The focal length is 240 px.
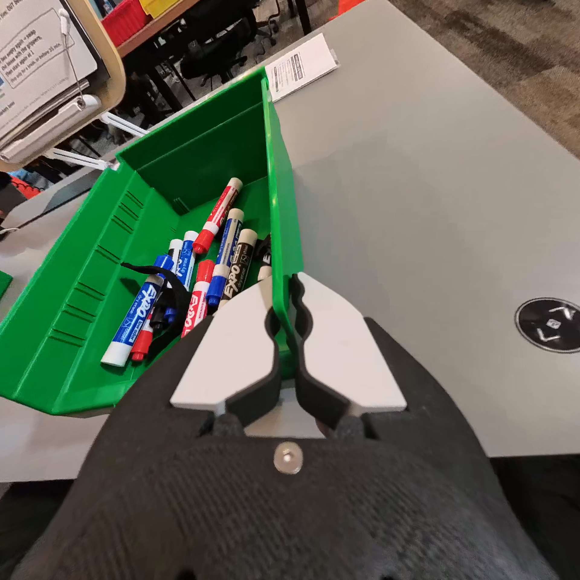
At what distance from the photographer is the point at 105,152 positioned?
2913 millimetres

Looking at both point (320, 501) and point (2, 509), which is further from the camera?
point (2, 509)

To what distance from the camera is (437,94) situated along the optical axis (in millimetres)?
279

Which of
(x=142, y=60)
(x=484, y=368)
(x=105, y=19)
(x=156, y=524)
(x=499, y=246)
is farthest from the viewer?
(x=142, y=60)

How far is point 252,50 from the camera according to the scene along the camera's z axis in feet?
9.124

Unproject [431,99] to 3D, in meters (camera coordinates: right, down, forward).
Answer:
(0.162, -0.218, 0.279)

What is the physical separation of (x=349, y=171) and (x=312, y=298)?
225 millimetres

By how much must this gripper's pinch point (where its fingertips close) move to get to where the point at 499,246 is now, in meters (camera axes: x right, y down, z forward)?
(0.153, -0.025, 0.031)

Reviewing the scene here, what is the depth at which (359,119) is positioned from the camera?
31.3cm

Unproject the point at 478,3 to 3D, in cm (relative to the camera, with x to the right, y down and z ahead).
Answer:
(120.6, -183.7, 155.8)

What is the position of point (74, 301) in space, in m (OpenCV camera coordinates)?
(-0.186, 0.009, 0.210)

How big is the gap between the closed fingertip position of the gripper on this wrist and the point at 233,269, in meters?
0.096

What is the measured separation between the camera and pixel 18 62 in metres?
0.334

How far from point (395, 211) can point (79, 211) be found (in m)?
0.305

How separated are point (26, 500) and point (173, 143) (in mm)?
502

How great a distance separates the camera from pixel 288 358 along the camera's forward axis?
0.440ft

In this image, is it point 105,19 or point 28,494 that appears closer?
point 28,494

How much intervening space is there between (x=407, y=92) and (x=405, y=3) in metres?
2.748

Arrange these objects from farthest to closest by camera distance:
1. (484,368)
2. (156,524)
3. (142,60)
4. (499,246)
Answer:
(142,60) > (499,246) > (484,368) > (156,524)

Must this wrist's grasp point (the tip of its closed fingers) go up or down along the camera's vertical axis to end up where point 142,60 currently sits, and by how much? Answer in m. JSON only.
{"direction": "up", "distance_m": 1.341}

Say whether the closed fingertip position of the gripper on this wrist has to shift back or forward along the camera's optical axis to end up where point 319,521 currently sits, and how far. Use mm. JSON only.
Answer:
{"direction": "back", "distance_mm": 104}

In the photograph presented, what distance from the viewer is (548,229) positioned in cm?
17.0

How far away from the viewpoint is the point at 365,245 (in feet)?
0.728

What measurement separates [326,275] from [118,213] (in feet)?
0.784

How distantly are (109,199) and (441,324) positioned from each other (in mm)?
342

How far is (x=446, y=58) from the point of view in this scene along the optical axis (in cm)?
30.2

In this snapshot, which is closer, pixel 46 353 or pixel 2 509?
pixel 46 353
